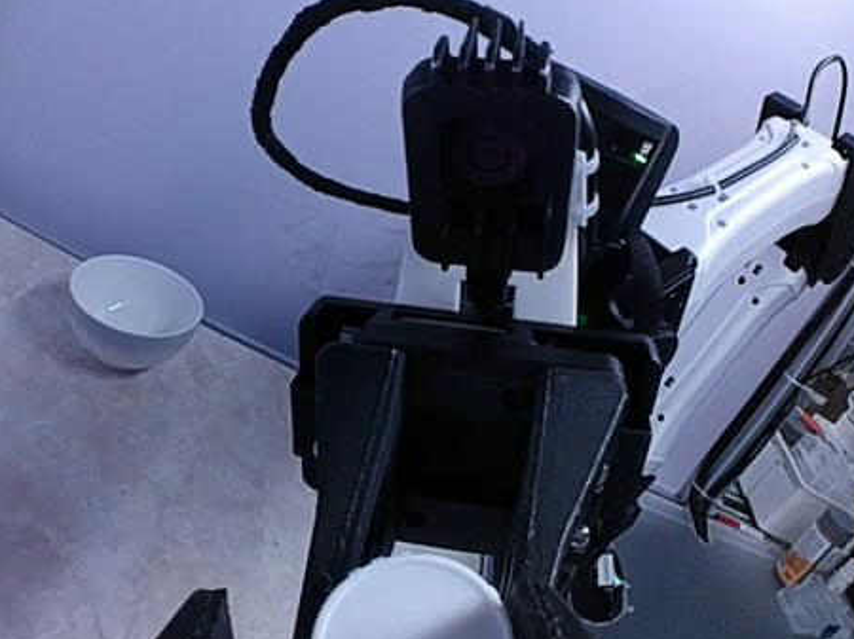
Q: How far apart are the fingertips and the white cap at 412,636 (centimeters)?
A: 1.2
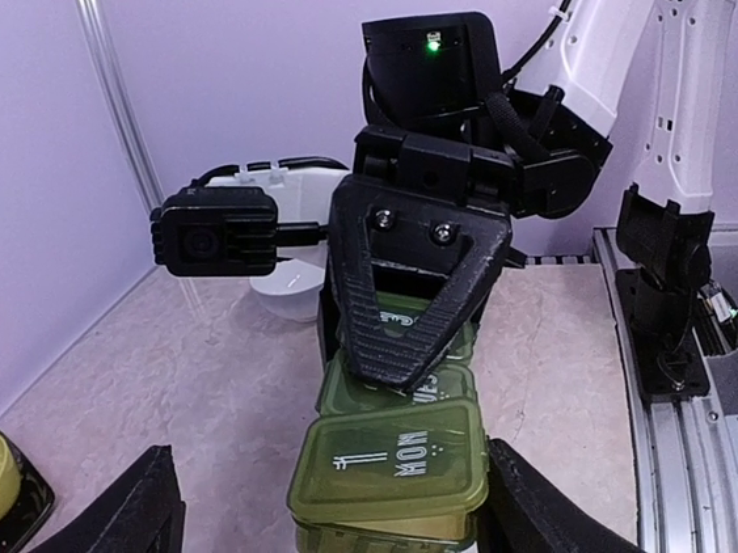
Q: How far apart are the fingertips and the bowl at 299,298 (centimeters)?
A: 41.0
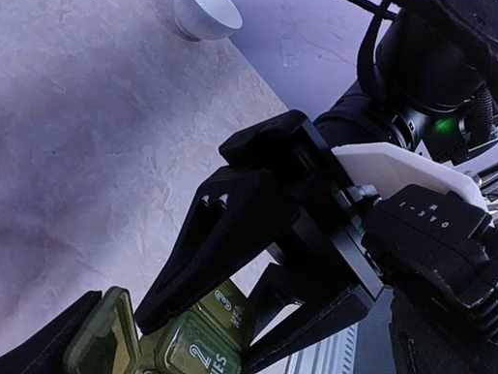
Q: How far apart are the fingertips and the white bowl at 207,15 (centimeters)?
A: 42.2
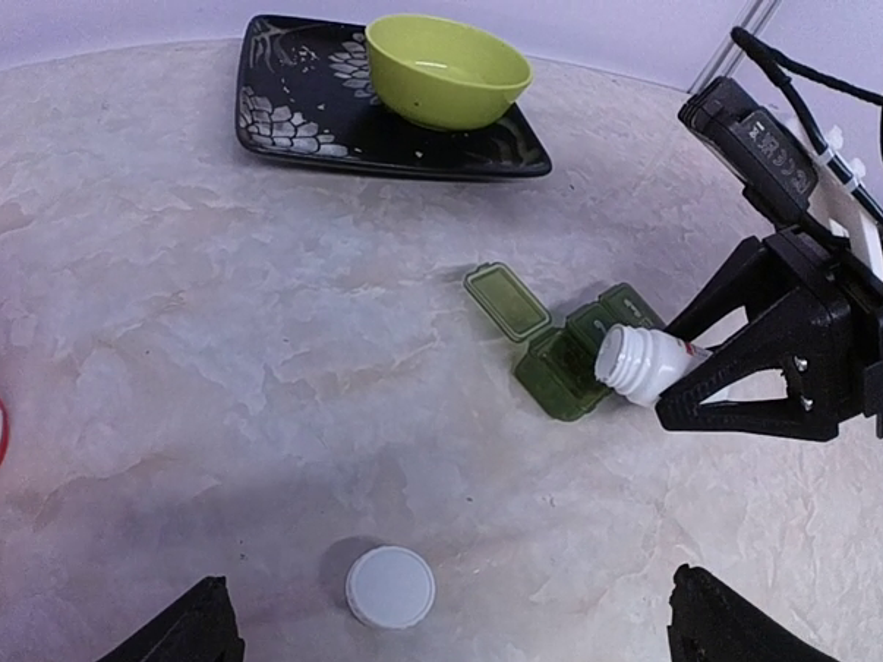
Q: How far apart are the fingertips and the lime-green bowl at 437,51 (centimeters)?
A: 36.2
